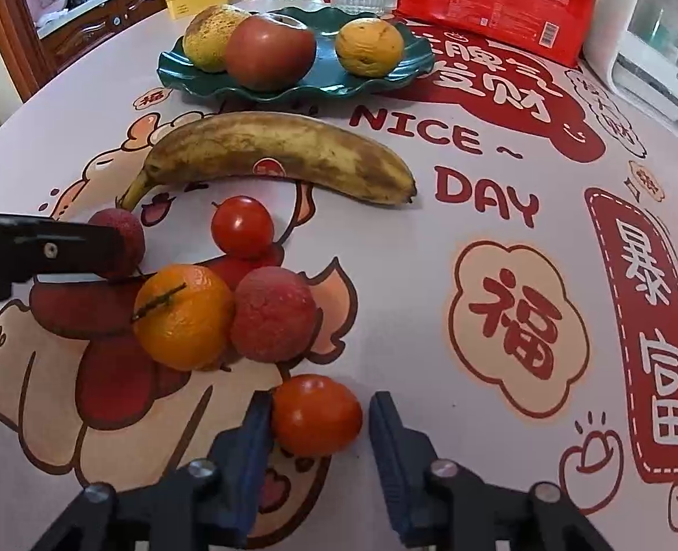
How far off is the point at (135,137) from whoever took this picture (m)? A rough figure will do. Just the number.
0.22
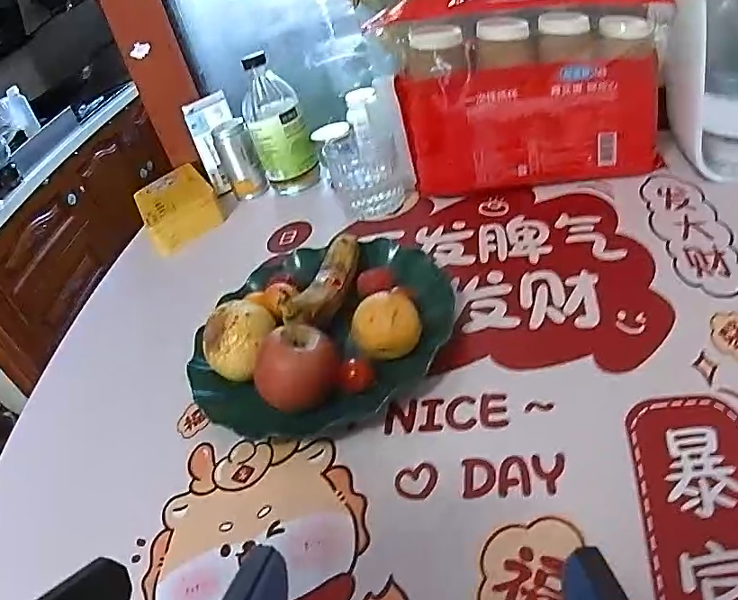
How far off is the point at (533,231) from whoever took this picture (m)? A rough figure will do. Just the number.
0.55
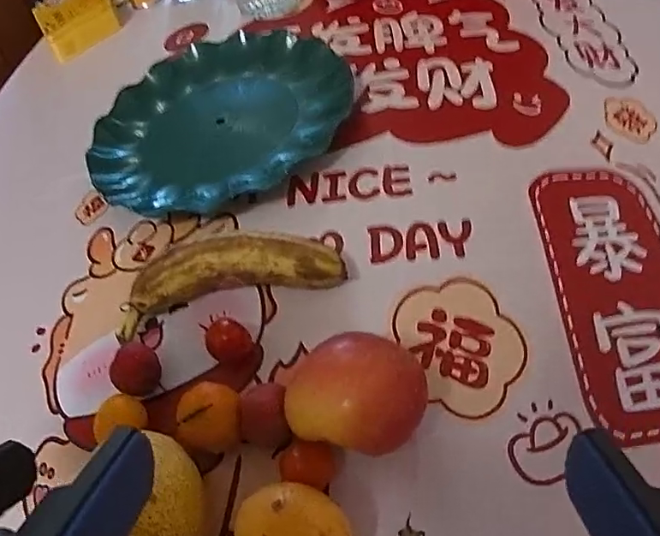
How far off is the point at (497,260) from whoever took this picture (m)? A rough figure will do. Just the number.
0.33
